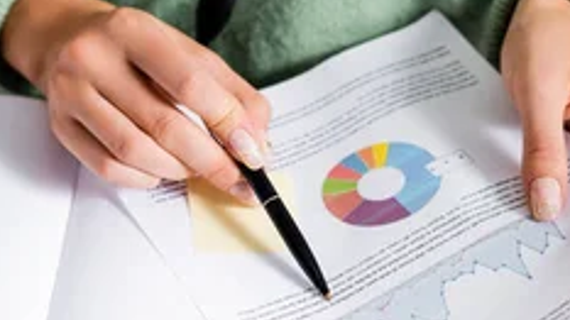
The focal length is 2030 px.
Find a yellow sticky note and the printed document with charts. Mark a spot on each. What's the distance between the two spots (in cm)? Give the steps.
Yellow sticky note: at (236, 221), depth ≈ 95.5 cm
Printed document with charts: at (434, 272), depth ≈ 92.4 cm
Offset across the image ≈ 9.5 cm
Depth offset = 95.5 − 92.4 = 3.1 cm
Distance = √(offset across the image² + depth offset²) = √(9.5² + 3.1²) = 10.0 cm
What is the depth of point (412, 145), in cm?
98.6
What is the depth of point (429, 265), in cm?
92.8
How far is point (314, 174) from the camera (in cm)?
97.8
